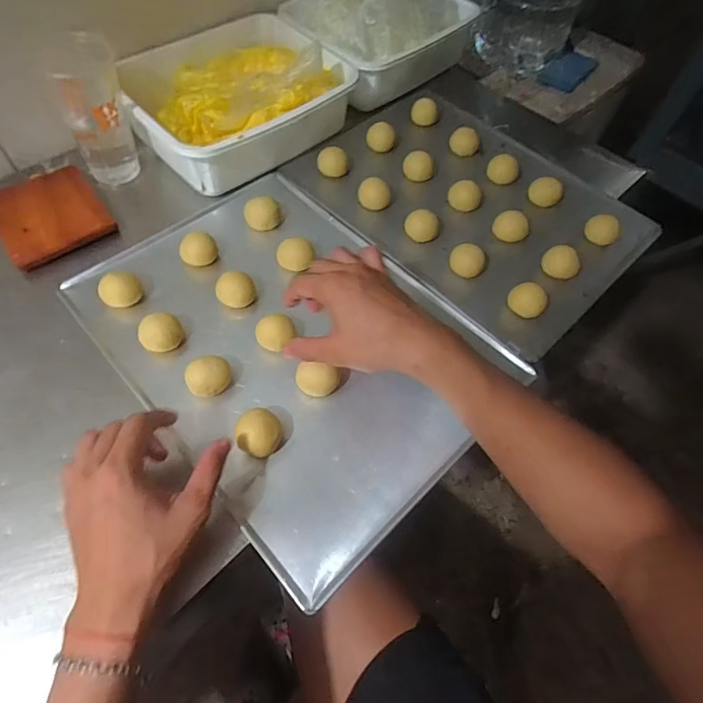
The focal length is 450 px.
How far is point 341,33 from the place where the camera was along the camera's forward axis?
0.68 m

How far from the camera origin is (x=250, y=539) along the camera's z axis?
38.7cm

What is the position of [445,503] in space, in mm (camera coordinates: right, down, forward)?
(250, 403, 1187)

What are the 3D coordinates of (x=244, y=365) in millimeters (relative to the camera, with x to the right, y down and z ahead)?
(-116, 15, 486)

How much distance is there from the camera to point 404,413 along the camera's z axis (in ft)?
1.45

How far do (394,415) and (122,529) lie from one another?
249mm

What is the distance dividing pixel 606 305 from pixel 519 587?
2.719 feet

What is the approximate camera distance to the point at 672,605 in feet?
0.94

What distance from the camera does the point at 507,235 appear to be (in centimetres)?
59.1

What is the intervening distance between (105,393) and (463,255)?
0.43 m

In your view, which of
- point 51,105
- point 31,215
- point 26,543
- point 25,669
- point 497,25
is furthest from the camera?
point 497,25

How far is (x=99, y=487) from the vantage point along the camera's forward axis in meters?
0.32

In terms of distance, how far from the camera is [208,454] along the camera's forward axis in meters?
0.37

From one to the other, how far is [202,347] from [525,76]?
0.94 metres

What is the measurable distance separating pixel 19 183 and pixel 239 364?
40.8 centimetres

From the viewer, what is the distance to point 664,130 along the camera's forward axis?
3.339ft

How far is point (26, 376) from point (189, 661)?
761mm

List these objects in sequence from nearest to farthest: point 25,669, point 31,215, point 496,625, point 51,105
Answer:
point 25,669, point 31,215, point 51,105, point 496,625

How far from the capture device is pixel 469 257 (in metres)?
0.55

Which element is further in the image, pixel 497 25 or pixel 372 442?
pixel 497 25

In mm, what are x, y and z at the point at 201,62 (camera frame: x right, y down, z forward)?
(-225, -433, 670)

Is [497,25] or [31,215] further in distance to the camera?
[497,25]

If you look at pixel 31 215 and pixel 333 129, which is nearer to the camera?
pixel 31 215
